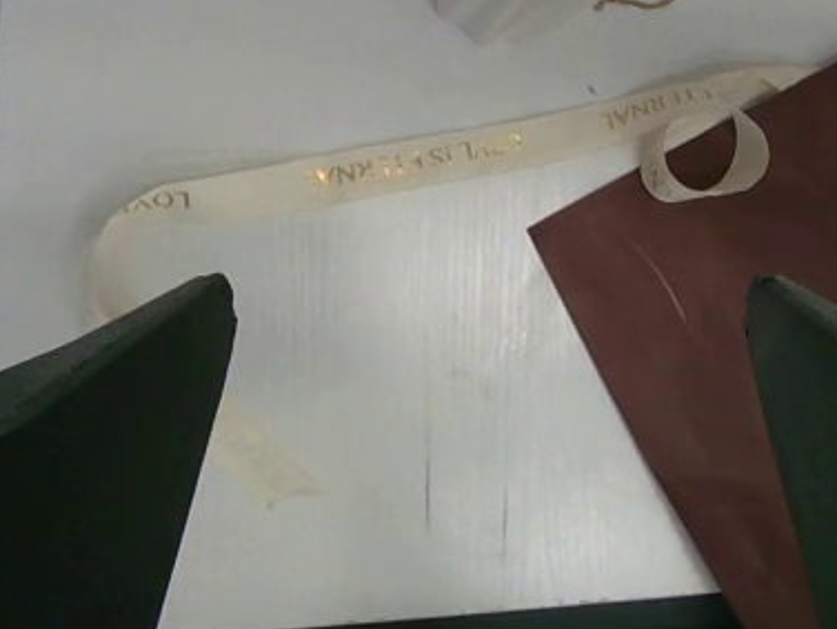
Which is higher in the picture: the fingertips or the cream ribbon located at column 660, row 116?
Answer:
The cream ribbon located at column 660, row 116.
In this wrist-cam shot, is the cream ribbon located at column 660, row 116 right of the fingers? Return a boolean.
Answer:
True
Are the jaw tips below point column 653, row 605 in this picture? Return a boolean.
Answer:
False.
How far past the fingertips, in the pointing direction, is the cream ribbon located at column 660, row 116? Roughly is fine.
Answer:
25 centimeters.
